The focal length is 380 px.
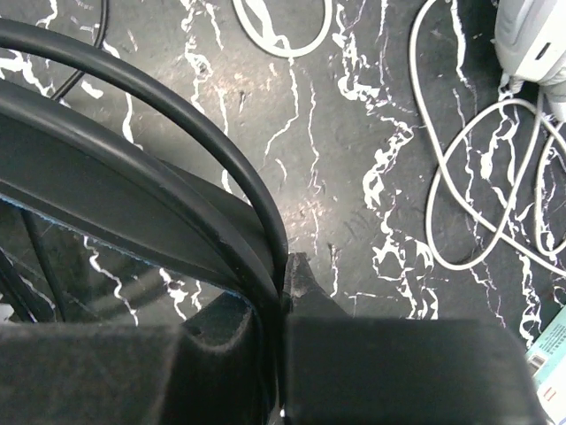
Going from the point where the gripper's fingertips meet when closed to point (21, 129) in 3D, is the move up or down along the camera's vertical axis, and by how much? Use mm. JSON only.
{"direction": "up", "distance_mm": 38}

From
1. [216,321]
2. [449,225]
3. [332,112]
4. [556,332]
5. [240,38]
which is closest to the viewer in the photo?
[216,321]

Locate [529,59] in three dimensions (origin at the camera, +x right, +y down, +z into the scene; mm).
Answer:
(161, -100, 243)

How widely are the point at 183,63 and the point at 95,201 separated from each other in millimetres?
163

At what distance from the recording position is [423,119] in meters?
0.278

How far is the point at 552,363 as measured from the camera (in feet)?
1.115

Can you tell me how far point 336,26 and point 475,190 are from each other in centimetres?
17.1

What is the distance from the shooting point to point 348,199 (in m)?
0.277

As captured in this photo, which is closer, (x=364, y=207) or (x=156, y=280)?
(x=156, y=280)

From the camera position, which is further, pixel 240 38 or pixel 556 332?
pixel 556 332

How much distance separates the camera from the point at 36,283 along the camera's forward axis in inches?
8.96

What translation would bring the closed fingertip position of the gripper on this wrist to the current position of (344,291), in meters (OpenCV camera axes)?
(0.048, 0.041, 0.140)

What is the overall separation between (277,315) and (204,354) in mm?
52

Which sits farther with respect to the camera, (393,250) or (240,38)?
(393,250)

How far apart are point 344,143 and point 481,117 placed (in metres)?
0.118

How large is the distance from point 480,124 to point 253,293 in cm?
27.5

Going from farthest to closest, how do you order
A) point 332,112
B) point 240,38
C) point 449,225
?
point 449,225, point 332,112, point 240,38

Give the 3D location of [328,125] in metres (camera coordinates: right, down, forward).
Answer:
(0.031, -0.059, 0.262)

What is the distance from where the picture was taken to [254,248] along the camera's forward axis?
115 millimetres

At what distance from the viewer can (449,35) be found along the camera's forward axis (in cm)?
27.6

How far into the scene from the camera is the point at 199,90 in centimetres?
23.4

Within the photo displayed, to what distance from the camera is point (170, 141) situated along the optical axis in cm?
23.5

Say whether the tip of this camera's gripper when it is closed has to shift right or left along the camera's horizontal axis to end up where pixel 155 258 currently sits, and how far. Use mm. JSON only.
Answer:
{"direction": "left", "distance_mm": 30}

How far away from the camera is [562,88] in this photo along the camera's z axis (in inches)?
10.25

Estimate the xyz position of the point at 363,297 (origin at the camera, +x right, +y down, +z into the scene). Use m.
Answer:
(0.062, 0.066, 0.295)

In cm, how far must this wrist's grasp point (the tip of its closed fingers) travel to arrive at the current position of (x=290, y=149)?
12.4

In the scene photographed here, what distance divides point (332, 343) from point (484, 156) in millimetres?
320
